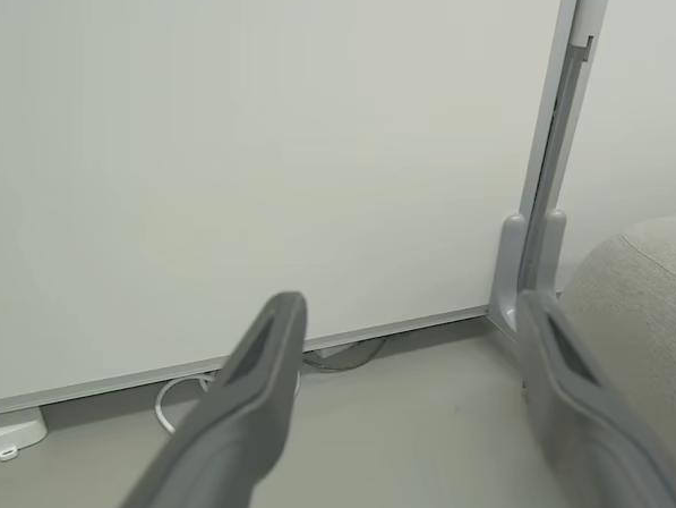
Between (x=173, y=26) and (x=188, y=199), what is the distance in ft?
0.595

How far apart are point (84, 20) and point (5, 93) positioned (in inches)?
3.92

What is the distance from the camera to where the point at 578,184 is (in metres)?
0.834

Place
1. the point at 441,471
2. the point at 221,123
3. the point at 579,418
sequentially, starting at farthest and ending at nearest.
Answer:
the point at 441,471 > the point at 221,123 > the point at 579,418

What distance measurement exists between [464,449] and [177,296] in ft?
1.370

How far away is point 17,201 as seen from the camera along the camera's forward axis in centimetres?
60.7

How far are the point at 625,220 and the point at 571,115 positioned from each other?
0.251m

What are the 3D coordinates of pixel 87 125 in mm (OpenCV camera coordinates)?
(-245, -127, 594)

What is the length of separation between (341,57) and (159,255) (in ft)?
1.015

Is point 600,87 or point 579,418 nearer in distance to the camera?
point 579,418

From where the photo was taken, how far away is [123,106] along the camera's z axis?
1.955 ft

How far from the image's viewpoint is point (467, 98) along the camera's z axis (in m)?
0.706

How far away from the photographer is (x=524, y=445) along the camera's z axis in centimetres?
72.2

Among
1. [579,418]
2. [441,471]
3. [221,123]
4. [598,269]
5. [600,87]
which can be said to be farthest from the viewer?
[600,87]

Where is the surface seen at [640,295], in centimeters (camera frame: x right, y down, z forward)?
(28.8, 3.9, 49.2)

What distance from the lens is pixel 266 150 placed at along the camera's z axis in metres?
0.660

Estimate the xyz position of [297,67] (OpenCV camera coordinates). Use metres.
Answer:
(-0.043, -0.205, 0.628)

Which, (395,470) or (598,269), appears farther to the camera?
(395,470)

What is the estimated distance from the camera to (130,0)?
0.556 metres

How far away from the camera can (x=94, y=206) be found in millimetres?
633

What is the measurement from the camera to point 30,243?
630mm

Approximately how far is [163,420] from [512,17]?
0.687 metres

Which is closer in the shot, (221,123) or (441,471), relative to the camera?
(221,123)
